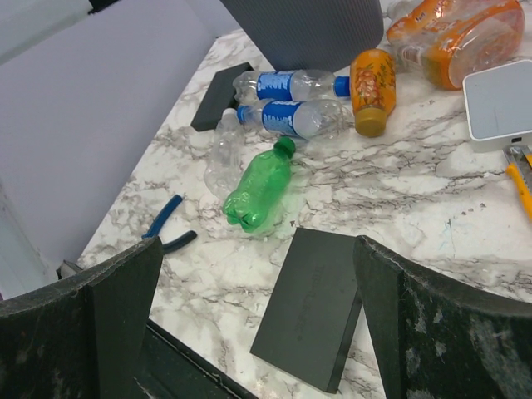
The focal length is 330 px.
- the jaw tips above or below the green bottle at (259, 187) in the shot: below
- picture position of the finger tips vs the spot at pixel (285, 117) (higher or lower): lower
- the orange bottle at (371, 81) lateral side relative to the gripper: right
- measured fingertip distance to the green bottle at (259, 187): 11.7 in
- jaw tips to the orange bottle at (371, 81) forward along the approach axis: 12.2 in
